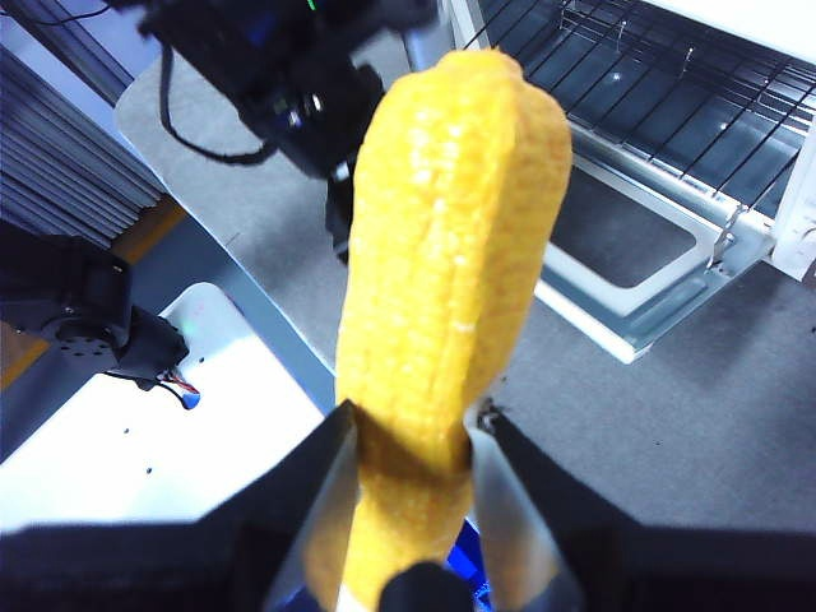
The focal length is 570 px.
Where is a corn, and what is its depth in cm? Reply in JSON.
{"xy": [449, 268], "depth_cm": 10.1}
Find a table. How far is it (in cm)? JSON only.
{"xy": [714, 422], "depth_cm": 38.7}
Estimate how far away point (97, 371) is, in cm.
46.3
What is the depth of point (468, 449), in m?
0.119
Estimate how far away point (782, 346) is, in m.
0.391
